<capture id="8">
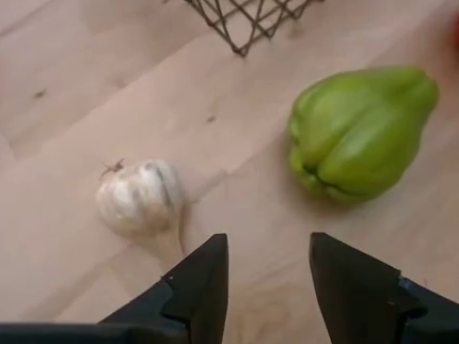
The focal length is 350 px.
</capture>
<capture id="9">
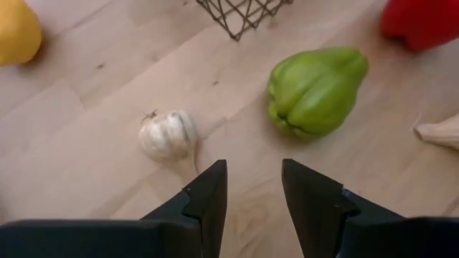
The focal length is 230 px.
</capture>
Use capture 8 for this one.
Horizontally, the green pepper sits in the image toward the right.
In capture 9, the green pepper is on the right.
